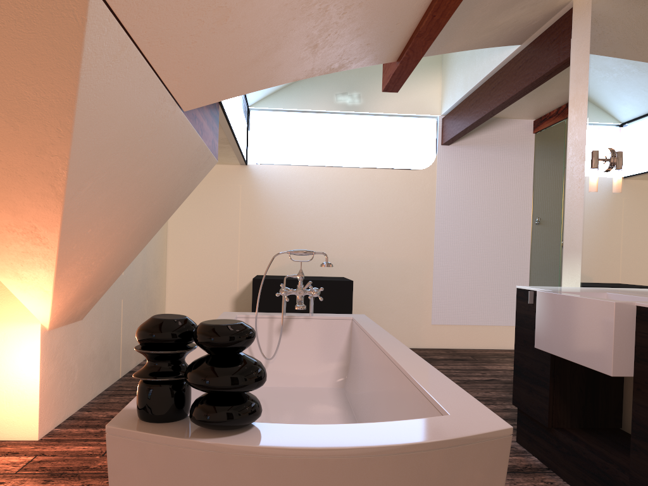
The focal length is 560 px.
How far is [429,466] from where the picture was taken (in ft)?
3.44

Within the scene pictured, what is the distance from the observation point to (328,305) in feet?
15.9

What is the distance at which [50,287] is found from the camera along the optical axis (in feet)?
8.14

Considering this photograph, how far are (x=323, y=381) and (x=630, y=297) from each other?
4.96 feet

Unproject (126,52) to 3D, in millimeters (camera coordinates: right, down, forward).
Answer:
(-543, -583, 1539)

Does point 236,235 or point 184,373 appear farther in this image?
point 236,235

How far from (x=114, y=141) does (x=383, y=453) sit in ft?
4.66

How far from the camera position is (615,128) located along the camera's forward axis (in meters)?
2.79

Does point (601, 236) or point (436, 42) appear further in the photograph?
point (436, 42)

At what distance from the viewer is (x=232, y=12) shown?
1.67 metres

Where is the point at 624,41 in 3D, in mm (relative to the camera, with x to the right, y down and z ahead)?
(1477, -1102, 2759)

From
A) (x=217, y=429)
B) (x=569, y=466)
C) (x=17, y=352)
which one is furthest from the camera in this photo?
(x=17, y=352)

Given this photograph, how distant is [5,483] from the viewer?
2.36m

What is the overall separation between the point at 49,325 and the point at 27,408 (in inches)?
17.1

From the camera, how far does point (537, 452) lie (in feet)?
9.21

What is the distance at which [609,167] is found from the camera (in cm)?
281

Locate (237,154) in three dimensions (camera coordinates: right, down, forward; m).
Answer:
(-0.81, -1.04, 5.27)

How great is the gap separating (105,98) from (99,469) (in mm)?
1717

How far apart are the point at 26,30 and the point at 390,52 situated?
1995 mm

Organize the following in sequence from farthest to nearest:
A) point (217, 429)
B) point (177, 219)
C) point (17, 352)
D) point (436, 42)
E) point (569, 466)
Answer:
1. point (177, 219)
2. point (436, 42)
3. point (17, 352)
4. point (569, 466)
5. point (217, 429)

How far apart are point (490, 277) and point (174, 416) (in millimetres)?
5416

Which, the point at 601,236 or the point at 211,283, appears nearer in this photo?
the point at 601,236

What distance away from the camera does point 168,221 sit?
5840mm
